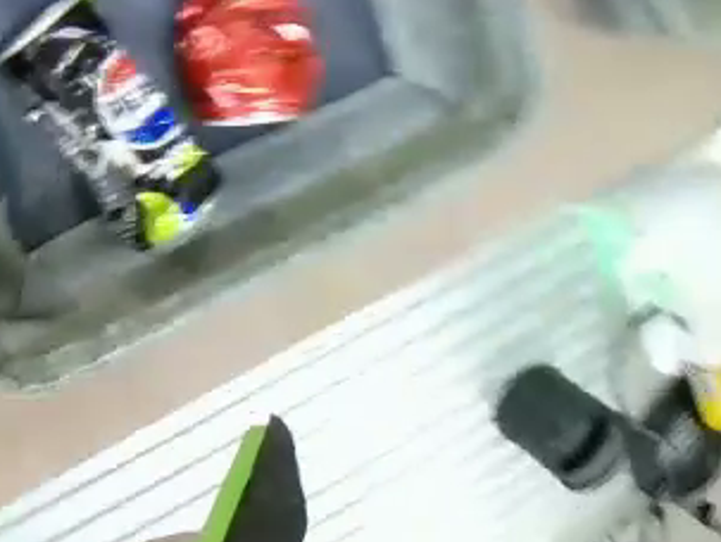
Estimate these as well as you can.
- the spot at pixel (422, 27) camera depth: 0.42 m
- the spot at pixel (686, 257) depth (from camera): 0.71 m
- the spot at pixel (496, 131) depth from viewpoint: 0.41 m
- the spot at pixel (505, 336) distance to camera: 0.74 m
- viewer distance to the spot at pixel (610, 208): 0.74 m
